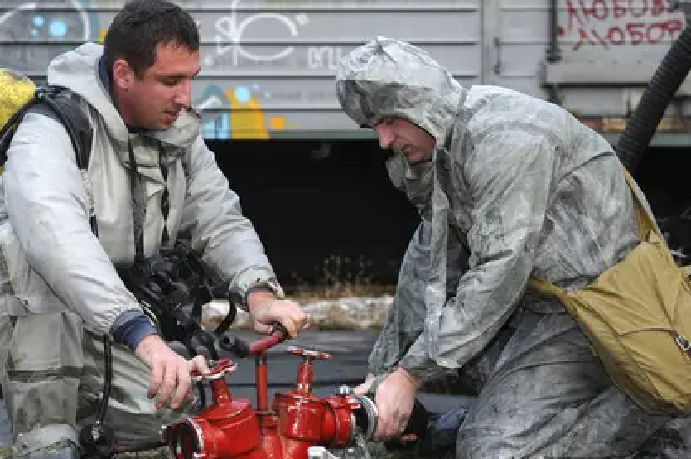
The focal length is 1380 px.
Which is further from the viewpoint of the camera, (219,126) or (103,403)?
(219,126)

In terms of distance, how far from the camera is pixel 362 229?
1101 cm

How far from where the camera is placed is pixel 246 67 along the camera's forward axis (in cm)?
962

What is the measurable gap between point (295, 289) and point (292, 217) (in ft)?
3.56

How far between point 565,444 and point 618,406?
6.9 inches

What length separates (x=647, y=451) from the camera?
387 centimetres

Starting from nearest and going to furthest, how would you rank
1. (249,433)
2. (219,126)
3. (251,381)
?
(249,433) → (251,381) → (219,126)

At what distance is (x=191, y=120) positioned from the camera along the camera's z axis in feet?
12.7

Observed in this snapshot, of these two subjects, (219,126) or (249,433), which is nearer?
(249,433)

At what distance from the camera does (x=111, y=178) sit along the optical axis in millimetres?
3781

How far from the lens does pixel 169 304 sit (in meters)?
3.89

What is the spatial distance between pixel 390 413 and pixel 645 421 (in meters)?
0.74

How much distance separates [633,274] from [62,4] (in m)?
6.72

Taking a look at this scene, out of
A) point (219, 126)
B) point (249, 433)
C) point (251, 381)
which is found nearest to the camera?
point (249, 433)

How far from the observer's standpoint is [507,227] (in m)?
3.44

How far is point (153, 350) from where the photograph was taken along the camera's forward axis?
10.5 ft

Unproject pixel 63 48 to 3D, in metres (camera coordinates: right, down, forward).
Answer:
(-1.95, -1.25, 9.50)

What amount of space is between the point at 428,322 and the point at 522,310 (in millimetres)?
482

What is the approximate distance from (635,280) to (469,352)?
0.49 metres

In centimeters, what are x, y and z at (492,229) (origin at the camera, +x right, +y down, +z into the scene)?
(37, 0, 346)

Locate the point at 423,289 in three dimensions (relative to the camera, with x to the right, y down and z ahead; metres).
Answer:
(0.23, 0.18, 4.05)

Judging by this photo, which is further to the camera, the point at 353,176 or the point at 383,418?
the point at 353,176

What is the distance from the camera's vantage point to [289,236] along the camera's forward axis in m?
11.1
